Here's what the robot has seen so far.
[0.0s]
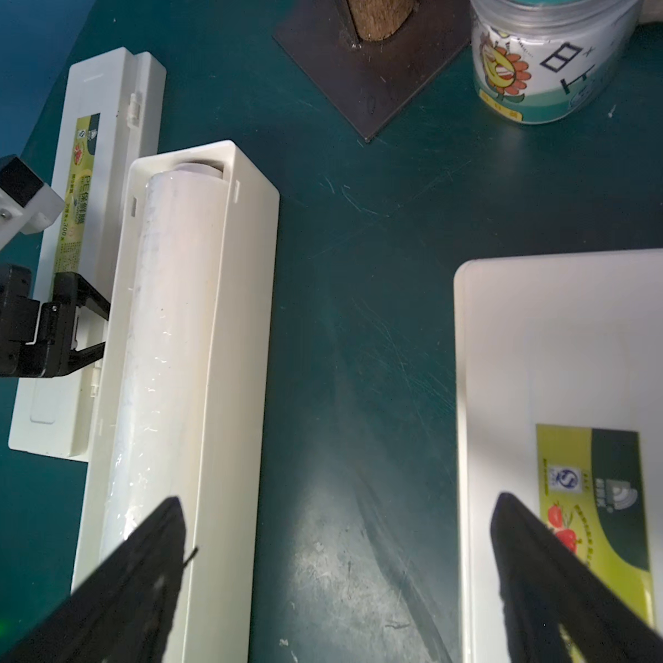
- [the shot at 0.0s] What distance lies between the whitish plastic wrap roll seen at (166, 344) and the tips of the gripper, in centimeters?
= 16.0
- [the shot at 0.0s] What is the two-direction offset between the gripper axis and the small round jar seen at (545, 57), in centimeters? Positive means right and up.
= [10.7, 11.2]
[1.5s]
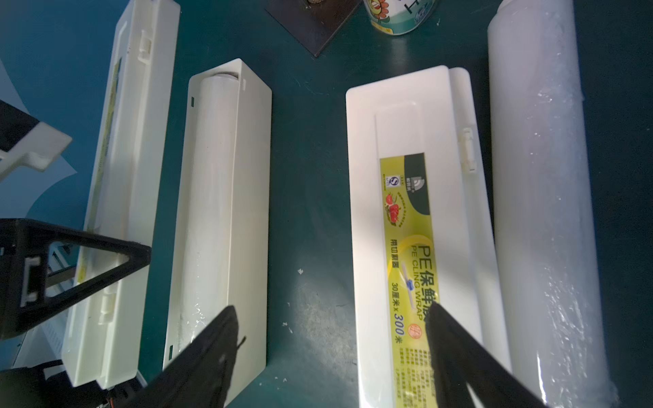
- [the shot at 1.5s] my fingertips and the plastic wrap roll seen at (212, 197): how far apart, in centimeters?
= 20.5
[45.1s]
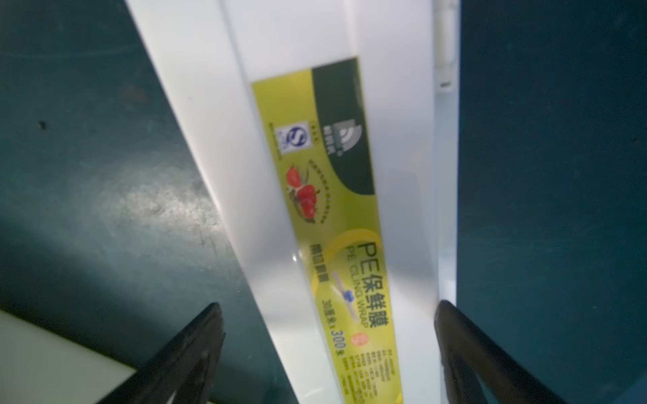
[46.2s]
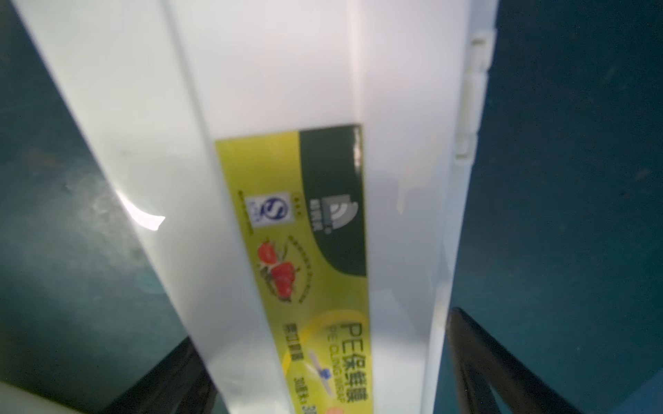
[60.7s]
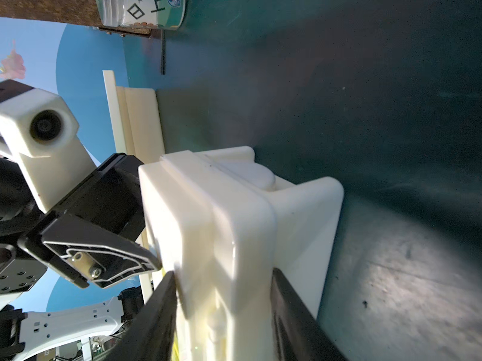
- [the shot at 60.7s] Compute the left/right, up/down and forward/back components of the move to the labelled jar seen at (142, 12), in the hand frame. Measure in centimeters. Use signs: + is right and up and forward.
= [-8.7, 13.6, 21.2]
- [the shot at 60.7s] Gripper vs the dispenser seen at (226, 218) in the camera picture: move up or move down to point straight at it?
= up
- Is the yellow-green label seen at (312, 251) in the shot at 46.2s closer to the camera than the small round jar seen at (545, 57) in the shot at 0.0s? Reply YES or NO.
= YES
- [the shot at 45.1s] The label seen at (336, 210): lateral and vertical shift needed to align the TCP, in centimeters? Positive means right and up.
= [0.4, 4.7]
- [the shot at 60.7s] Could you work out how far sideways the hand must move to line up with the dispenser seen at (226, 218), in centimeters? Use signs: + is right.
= 0.3
